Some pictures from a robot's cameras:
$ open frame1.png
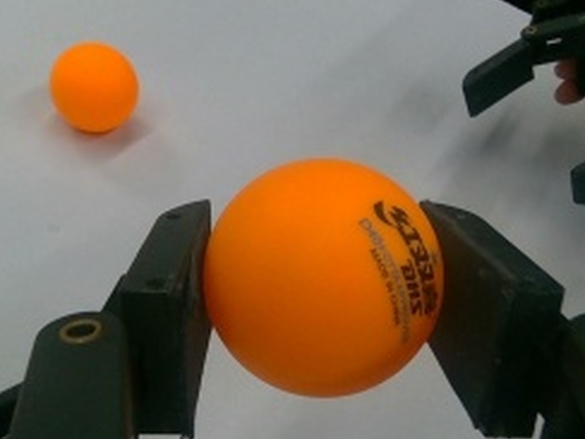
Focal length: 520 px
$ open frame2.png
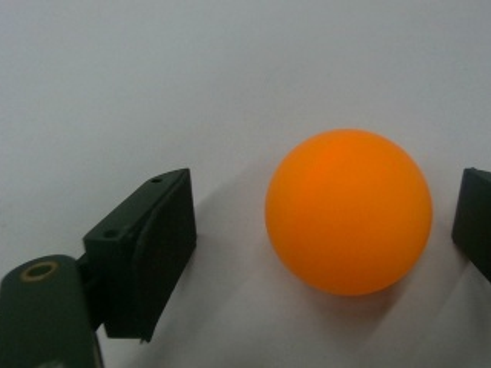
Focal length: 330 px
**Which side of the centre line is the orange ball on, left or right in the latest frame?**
right

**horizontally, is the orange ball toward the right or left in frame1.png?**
left

